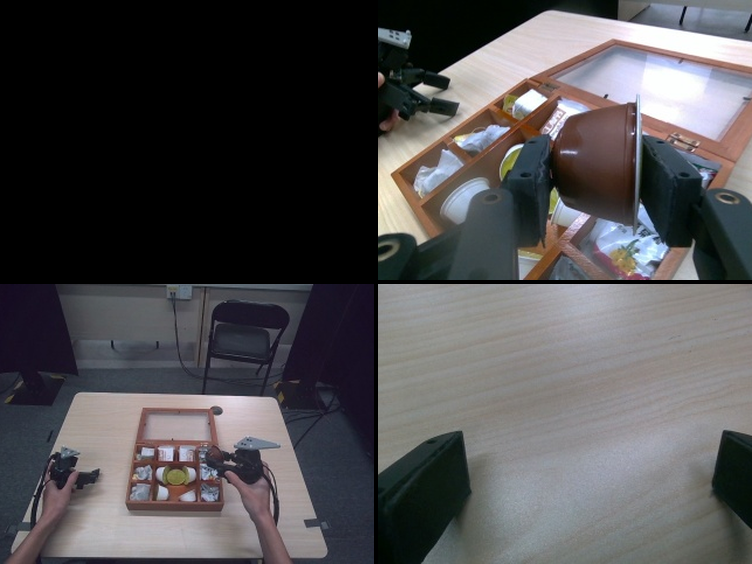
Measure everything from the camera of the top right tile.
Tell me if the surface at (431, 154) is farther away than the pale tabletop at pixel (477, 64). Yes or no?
no
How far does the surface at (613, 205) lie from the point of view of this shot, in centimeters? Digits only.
8.6
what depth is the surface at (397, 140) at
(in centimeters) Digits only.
39.5
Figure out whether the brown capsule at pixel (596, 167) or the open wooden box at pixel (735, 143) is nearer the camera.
brown capsule
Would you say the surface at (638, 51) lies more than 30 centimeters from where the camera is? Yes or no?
yes
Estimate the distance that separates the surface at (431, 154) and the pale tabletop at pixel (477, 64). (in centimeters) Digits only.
28.9
